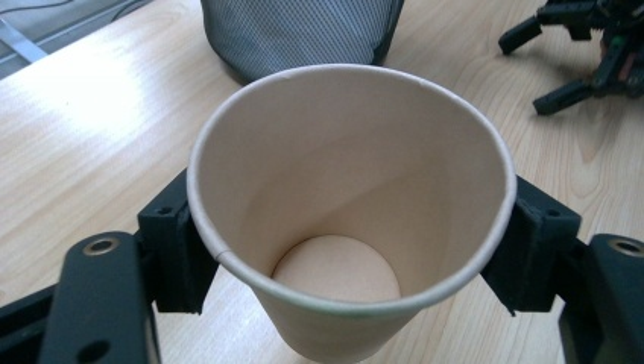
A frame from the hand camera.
Prompt: How far into the scene is point <473, 190>, counting from the camera?
Response: 9.0 cm.

Prompt: From the camera, how far is point <0, 205>?
Response: 24.6 cm.

Prompt: Which is further off, point <546, 169> or point <169, 285>?
Response: Point <546, 169>.

Prompt: Depth estimate for point <72, 23>, please.
Response: 141.5 cm.

Prompt: So is point <242, 298> further from the camera than 40 cm, would you say? Answer yes or no.
Response: No.

Prompt: How far into the scene is point <116, 120>, counting from the camera?
Response: 29.6 cm.

